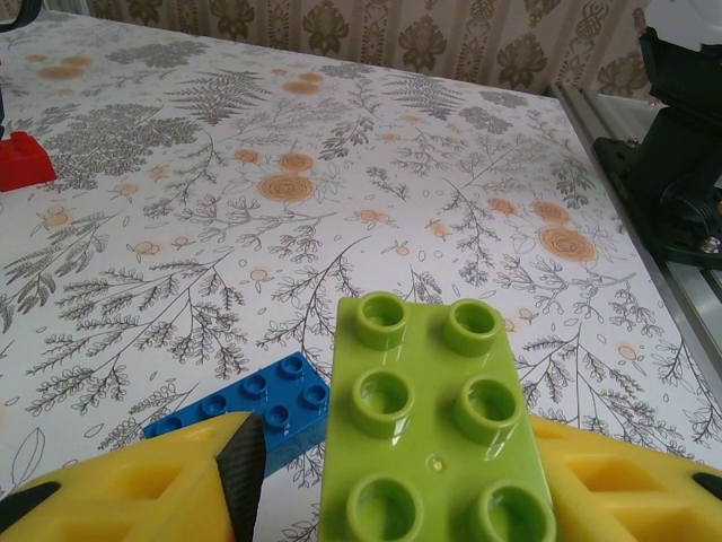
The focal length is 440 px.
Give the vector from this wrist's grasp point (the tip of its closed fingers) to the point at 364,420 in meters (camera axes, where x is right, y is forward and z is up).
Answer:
(-0.002, -0.032, 0.013)

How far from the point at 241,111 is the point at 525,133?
288 mm

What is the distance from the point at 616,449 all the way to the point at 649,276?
0.263 meters

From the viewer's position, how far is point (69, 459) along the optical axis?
0.157 m

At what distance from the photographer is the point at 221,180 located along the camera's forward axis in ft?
1.033

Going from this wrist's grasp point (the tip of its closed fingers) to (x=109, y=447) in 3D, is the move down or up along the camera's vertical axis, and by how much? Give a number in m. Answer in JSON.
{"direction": "down", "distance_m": 0.031}

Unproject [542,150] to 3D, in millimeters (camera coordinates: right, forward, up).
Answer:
(173, 428, 118)

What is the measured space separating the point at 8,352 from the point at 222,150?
21.3 centimetres

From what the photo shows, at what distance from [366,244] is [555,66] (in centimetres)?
49.9

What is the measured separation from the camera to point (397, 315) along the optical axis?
0.259 feet

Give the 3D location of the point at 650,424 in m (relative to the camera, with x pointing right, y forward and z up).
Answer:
(0.130, 0.198, -0.069)

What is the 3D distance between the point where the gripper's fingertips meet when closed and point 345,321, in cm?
3.0

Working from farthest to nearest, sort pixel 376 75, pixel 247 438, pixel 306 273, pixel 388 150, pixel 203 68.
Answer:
pixel 376 75 > pixel 203 68 > pixel 388 150 > pixel 306 273 > pixel 247 438

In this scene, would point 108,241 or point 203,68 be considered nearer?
point 108,241

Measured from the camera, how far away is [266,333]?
21.2 cm

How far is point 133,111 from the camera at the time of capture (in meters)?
0.386

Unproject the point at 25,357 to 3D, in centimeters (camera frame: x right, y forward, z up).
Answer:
(-14.6, 18.6, -3.7)

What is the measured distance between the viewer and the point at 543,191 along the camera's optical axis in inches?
14.27

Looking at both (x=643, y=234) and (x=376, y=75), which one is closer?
(x=643, y=234)

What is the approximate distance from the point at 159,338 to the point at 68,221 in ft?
0.381

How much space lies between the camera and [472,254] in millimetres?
281

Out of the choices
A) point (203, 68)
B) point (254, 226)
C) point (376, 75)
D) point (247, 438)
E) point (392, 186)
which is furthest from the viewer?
point (376, 75)

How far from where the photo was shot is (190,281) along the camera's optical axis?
9.17 inches

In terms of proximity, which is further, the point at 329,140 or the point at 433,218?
the point at 329,140

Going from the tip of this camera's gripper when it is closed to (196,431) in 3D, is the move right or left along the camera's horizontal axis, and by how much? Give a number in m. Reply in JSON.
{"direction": "left", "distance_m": 0.033}

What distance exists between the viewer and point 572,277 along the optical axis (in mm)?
276

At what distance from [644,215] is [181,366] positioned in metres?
0.340
